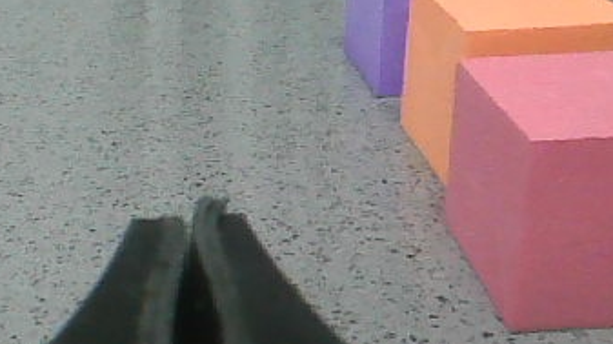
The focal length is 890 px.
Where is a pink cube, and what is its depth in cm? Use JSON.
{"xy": [602, 190], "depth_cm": 22.9}
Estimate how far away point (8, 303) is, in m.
0.266
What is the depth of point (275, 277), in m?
0.095
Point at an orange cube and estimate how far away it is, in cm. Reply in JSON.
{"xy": [524, 13], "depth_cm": 30.4}
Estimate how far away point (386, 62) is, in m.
0.390
